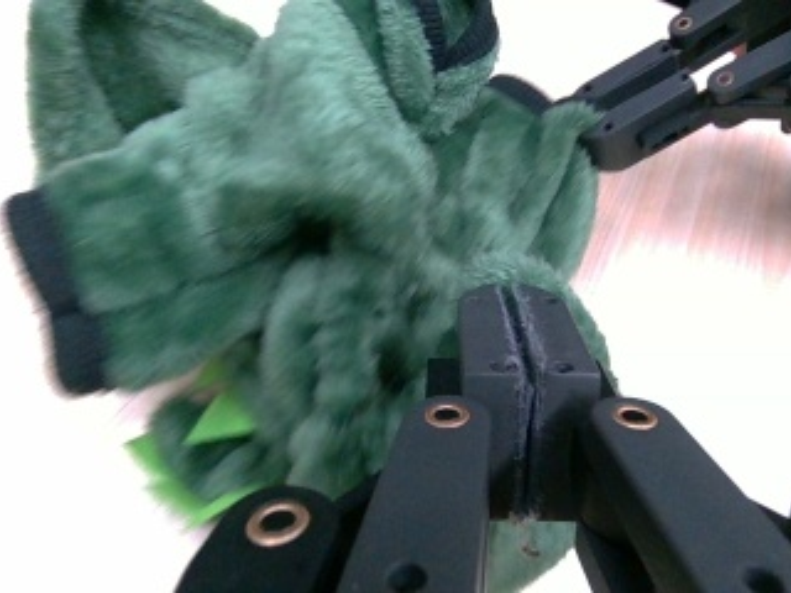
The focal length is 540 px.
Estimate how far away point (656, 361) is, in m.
0.20
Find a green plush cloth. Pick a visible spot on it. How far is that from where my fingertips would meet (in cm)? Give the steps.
Where the fingertips would meet: pixel (505, 332), depth ≈ 11.4 cm
Green plush cloth: pixel (300, 179), depth ≈ 13.2 cm
Ahead = object depth − fingertip depth = 13.2 − 11.4 = 1.8 cm
Right of the fingertips ≈ -4.9 cm
Down from the fingertips ≈ -3.6 cm
Straight-line distance = √(ahead² + right² + down²) = √(1.8² + (-4.9)² + (-3.6)²) = 6.3 cm
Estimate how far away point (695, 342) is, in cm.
21.1
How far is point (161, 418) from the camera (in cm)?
15.5
